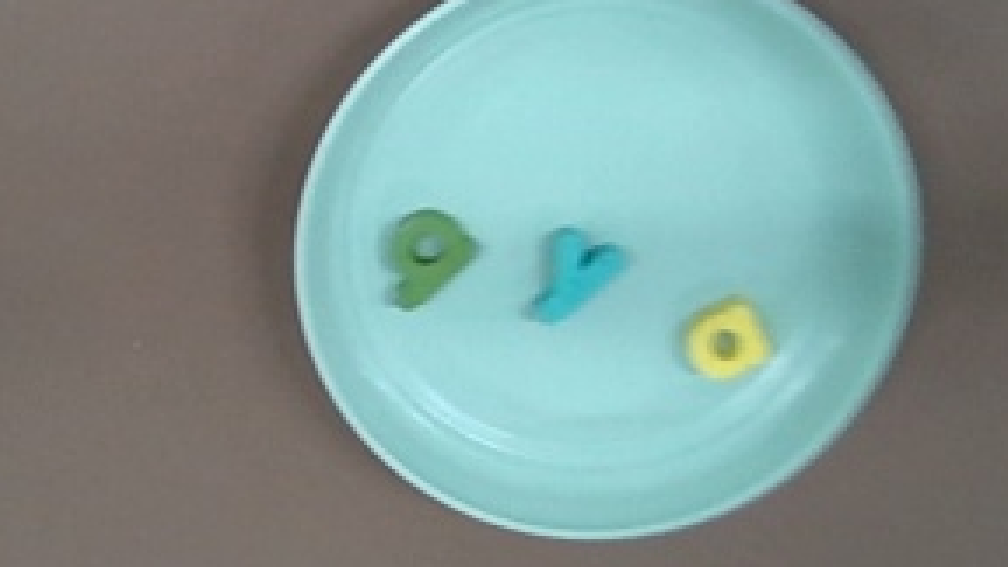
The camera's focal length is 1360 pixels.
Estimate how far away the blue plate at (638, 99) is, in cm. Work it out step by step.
True size ≈ 19.9 cm
Opposite edges: (295, 246), (918, 246)
Size in pixels = 918 - 295 = 623 px
Distance from the camera = focal length * true size / size in pixels = 1360 * 19.9 / 623 = 43.4 cm
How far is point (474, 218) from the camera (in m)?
0.447
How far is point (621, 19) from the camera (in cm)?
42.5
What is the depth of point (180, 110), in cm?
44.3
